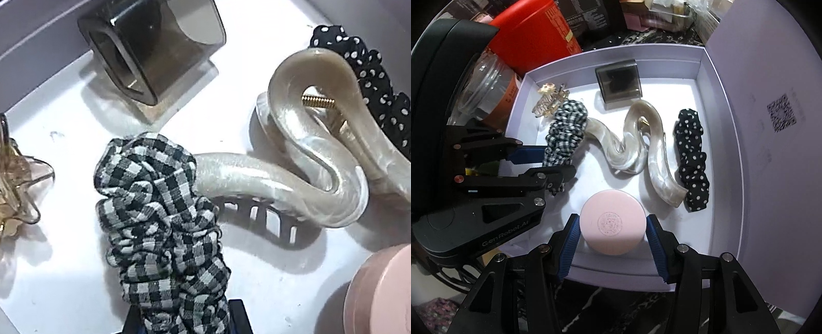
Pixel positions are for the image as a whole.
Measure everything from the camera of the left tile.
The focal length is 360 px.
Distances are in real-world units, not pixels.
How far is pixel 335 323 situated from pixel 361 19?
143 mm

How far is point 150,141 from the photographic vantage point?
0.105 metres

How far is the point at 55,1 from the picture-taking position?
0.111 metres

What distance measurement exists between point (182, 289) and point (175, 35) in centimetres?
8.8

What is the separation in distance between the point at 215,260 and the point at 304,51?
75 mm

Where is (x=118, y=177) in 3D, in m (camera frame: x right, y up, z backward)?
(-0.025, -0.003, -0.103)

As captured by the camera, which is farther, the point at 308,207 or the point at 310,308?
the point at 310,308

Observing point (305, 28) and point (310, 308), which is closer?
point (310, 308)

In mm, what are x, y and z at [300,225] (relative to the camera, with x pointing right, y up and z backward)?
(39, -24, -143)

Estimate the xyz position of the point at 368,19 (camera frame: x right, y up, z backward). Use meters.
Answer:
(0.080, 0.074, -0.152)

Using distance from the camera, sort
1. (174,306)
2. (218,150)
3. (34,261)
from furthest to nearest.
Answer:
1. (218,150)
2. (34,261)
3. (174,306)

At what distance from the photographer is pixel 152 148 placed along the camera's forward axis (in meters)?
0.104

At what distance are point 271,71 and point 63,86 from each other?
93 millimetres

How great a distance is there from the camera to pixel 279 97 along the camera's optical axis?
119 millimetres

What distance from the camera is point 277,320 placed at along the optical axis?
132 millimetres

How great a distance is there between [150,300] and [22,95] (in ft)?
0.334

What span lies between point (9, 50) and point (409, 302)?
0.565 feet

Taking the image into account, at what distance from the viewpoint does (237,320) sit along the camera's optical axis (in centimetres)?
10.3

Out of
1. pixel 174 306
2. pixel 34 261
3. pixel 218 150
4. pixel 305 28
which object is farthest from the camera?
pixel 305 28

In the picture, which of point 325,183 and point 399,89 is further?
point 399,89

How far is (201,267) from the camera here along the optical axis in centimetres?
10.1

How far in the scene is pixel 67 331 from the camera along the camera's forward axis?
0.119m

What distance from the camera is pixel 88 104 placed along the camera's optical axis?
0.470 feet
